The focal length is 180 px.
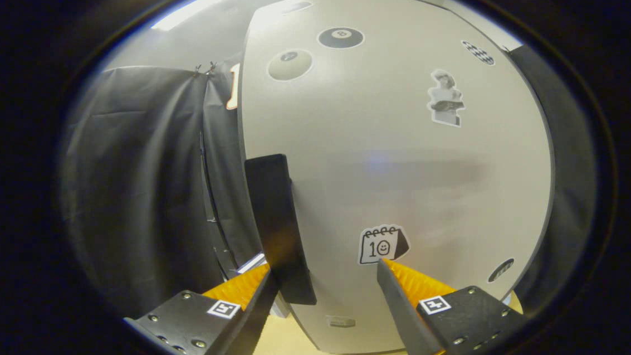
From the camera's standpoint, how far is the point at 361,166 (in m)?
0.147

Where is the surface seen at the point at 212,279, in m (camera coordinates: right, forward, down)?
(-0.510, 0.638, 0.535)

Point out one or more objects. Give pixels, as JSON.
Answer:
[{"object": "cabinet door", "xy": [415, 169]}, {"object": "calendar sticker", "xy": [382, 244]}, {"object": "dark handle", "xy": [278, 230]}]

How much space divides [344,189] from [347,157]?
1.18 inches

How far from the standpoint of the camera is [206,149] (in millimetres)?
697

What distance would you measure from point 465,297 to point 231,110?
0.855m

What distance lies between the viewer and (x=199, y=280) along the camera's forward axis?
584 mm

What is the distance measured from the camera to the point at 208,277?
623 millimetres

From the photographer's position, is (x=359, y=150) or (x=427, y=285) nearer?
(x=427, y=285)

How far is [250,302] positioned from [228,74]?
3.144 ft

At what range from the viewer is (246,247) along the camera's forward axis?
700 millimetres

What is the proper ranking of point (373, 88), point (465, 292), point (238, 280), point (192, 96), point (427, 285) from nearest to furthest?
point (465, 292) → point (427, 285) → point (238, 280) → point (373, 88) → point (192, 96)

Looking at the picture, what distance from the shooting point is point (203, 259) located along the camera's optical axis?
2.089 ft

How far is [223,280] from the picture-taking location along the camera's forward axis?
0.679 meters

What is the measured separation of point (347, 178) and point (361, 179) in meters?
0.011

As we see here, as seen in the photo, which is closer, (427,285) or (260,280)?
(427,285)

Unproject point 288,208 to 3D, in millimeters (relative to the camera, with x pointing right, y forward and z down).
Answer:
(-18, 117, 23)

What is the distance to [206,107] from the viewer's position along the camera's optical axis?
0.689 metres
